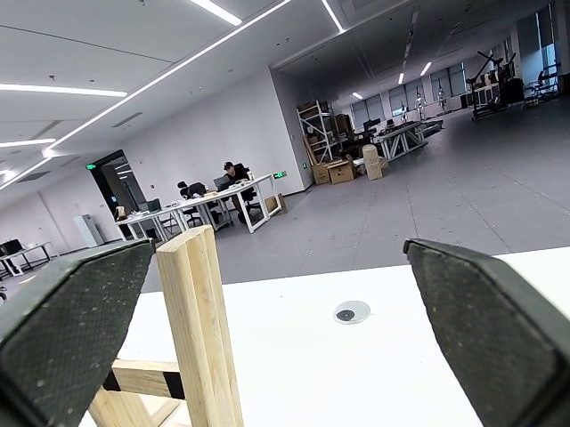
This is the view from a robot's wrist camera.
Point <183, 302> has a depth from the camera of 6 in.
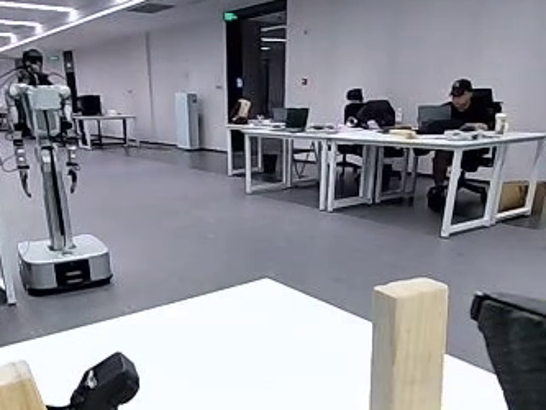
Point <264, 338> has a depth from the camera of 27 in.
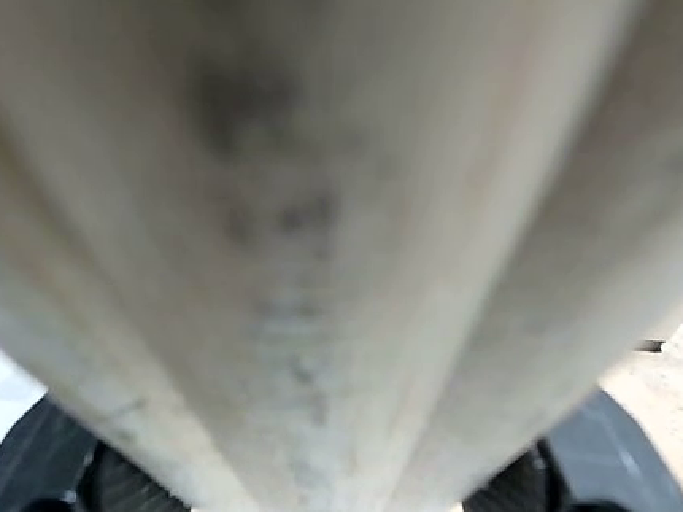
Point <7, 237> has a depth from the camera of 2 in.
